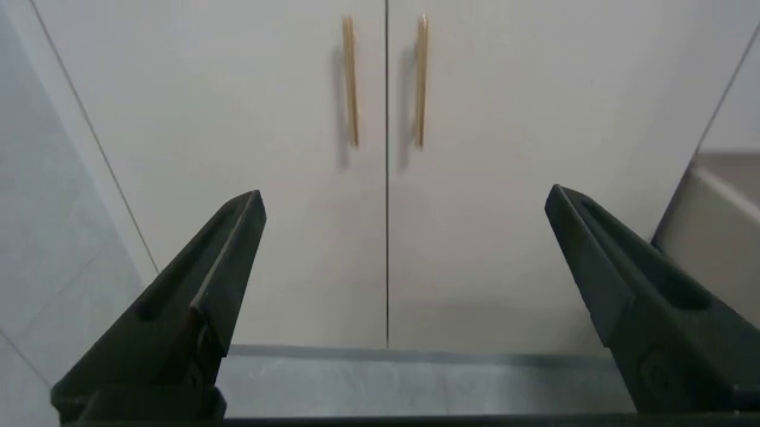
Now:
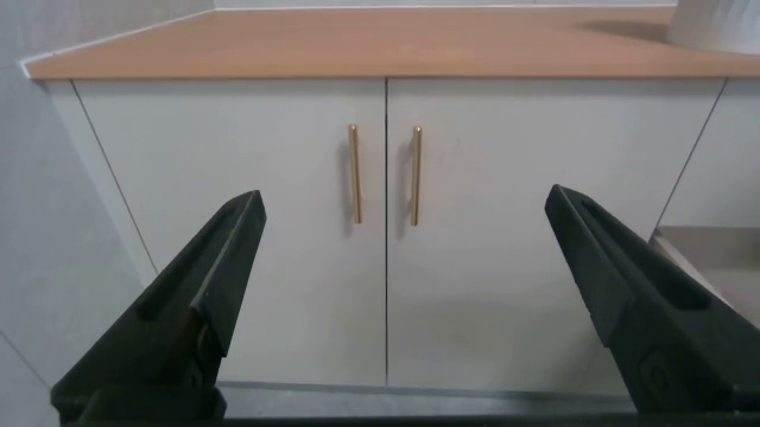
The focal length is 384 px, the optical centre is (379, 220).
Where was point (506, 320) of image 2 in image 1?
[521, 271]
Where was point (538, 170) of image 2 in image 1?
[561, 80]
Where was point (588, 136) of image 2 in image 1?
[620, 36]
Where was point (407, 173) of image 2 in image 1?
[411, 85]
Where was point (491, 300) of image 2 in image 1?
[504, 246]
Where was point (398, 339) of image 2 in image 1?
[401, 295]
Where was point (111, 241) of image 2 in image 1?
[80, 173]
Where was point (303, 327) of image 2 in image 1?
[296, 280]
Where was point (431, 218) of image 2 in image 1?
[438, 143]
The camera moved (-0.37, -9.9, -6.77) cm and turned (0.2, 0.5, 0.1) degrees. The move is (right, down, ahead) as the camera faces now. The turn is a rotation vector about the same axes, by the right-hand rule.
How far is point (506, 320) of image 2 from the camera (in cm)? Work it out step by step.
Same point in image 1: (521, 271)
Lens distortion: small
With the camera's turn undone = (521, 271) rotated by (-0.2, -0.5, -0.1) degrees = (517, 272)
Parallax in y = 272 - 320 = -48 px
Pixels from centre = 272 - 220 = 52 px
Depth = (focal length × move down - pixels from centre × move ahead) / parallax = (384 × (-9.9) - 52 × (-6.77)) / (-48) = (-3801.6 - (-352.04)) / (-48) = -3449.56 / (-48) = 71.9 cm
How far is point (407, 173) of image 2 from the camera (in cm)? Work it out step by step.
Same point in image 1: (411, 85)
Lens distortion: small
With the camera's turn undone = (411, 85) rotated by (-0.2, -0.5, -0.1) degrees = (407, 87)
Parallax in y = 87 - 173 = -86 px
Pixels from centre = 87 - 220 = -133 px
Depth = (focal length × move down - pixels from centre × move ahead) / parallax = (384 × (-9.9) - (-133) × (-6.77)) / (-86) = (-3801.6 - 900.41) / (-86) = -4702.01 / (-86) = 54.7 cm
